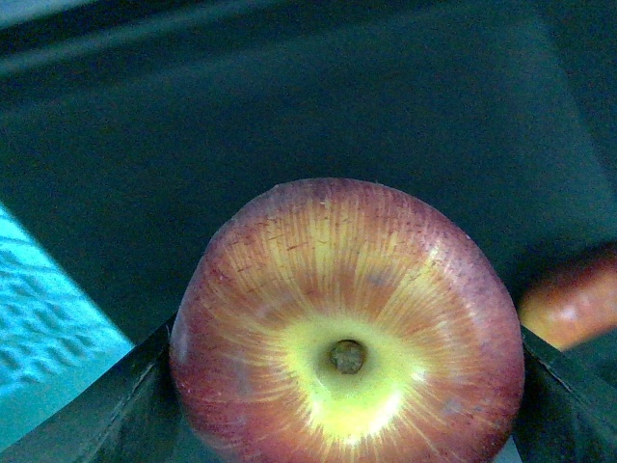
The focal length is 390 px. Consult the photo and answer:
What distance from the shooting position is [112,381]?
6.9cm

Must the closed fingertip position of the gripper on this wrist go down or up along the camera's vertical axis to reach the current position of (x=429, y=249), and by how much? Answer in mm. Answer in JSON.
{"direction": "up", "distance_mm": 20}

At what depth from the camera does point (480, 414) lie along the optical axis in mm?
66

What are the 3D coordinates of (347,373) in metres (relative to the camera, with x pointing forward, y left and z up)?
(0.070, -0.007, -0.025)

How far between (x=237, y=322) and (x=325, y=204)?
2.6cm

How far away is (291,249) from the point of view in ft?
0.21

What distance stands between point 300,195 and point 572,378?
60 millimetres

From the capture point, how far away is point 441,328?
0.07 meters

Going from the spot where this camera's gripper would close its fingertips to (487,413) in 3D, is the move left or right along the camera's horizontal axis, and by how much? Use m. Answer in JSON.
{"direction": "right", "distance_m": 0.023}

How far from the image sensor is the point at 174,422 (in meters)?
0.08

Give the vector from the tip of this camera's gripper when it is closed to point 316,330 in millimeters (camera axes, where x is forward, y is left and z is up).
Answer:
(-33, 6, 6)

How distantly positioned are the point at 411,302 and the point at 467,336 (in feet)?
0.04

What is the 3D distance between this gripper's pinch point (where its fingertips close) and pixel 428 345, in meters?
0.04

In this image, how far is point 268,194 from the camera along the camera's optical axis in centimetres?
7.3

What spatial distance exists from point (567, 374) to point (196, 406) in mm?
69

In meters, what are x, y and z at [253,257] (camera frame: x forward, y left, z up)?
(0.066, 0.009, -0.004)

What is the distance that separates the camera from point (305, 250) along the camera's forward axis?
0.07m

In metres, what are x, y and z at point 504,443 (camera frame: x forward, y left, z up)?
(0.071, -0.037, -0.039)

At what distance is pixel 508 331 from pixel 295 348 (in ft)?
0.12

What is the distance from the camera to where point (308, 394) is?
6.9 cm

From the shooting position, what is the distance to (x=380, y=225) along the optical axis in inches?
2.57
